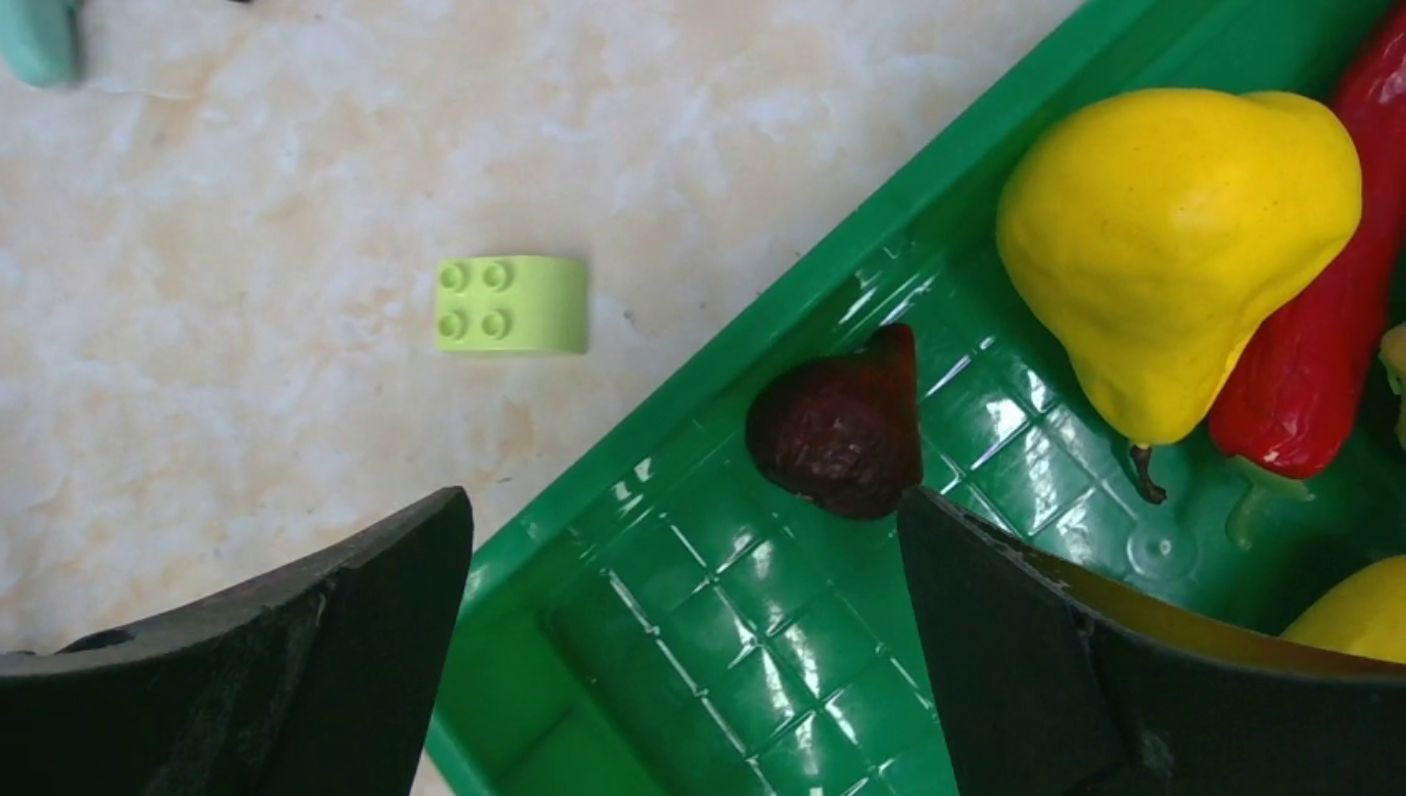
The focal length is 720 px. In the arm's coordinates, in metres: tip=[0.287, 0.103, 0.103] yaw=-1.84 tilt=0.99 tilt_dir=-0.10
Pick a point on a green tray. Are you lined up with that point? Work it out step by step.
Green tray: pixel (685, 655)
Going straight down, the gripper lands at: (754, 491)
Offset right in the image ≈ -0.023 m
Offset up in the image ≈ -0.055 m
Image right, in the arm's axes = (cos(yaw), sin(yaw)) = (cos(-1.84), sin(-1.84)) = (-0.266, -0.964)
Image up, in the arm's axes = (-sin(yaw), cos(yaw)) = (0.964, -0.266)
Move = offset right × image right + offset up × image up = -0.023 × (-0.266, -0.964) + (-0.055) × (0.964, -0.266) = (-0.047, 0.037) m
Target = tip + move = (0.287, 0.103) + (-0.047, 0.037) = (0.240, 0.140) m
Distance to move = √((-0.047)² + 0.037²) = 0.060 m
Lined up (within 0.02 m)? 0.060 ≥ 0.02, so no
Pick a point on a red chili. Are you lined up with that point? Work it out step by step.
Red chili: pixel (1290, 393)
Going straight down, the gripper lands at: (754, 491)
Offset right in the image ≈ 0.141 m
Offset up in the image ≈ 0.026 m
Image right, in the arm's axes = (cos(yaw), sin(yaw)) = (cos(-1.84), sin(-1.84)) = (-0.266, -0.964)
Image up, in the arm's axes = (-sin(yaw), cos(yaw)) = (0.964, -0.266)
Move = offset right × image right + offset up × image up = 0.141 × (-0.266, -0.964) + 0.026 × (0.964, -0.266) = (-0.012, -0.143) m
Target = tip + move = (0.287, 0.103) + (-0.012, -0.143) = (0.275, -0.040) m
Distance to move = √((-0.012)² + (-0.143)²) = 0.144 m
Lined up (within 0.02 m)? 0.144 ≥ 0.02, so no
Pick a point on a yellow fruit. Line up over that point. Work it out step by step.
Yellow fruit: pixel (1179, 211)
Going straight down, the gripper lands at: (754, 491)
Offset right in the image ≈ 0.102 m
Offset up in the image ≈ 0.061 m
Image right, in the arm's axes = (cos(yaw), sin(yaw)) = (cos(-1.84), sin(-1.84)) = (-0.266, -0.964)
Image up, in the arm's axes = (-sin(yaw), cos(yaw)) = (0.964, -0.266)
Move = offset right × image right + offset up × image up = 0.102 × (-0.266, -0.964) + 0.061 × (0.964, -0.266) = (0.032, -0.115) m
Target = tip + move = (0.287, 0.103) + (0.032, -0.115) = (0.319, -0.012) m
Distance to move = √(0.032² + (-0.115)²) = 0.119 m
Already lined up (within 0.02 m)? 0.119 ≥ 0.02, so no
